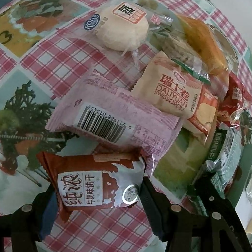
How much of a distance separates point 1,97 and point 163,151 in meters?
0.161

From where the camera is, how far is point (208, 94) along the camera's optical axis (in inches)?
5.44

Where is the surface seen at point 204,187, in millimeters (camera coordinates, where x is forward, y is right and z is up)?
(126, 83, -59)

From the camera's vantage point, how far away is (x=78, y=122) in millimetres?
99

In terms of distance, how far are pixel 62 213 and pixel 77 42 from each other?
16.5 cm

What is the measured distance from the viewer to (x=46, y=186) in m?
0.112

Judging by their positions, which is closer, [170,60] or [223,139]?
[170,60]

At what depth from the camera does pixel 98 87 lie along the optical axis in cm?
10.3

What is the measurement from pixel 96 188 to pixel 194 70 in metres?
0.149

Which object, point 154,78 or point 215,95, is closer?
point 154,78

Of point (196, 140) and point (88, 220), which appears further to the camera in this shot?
point (196, 140)

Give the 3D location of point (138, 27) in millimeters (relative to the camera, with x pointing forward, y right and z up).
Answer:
(112, 15, 88)

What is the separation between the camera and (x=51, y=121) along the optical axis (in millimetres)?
105

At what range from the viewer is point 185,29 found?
0.581 feet

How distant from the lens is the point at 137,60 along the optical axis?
156mm

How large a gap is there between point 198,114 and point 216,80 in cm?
11.5

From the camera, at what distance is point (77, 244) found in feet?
0.350
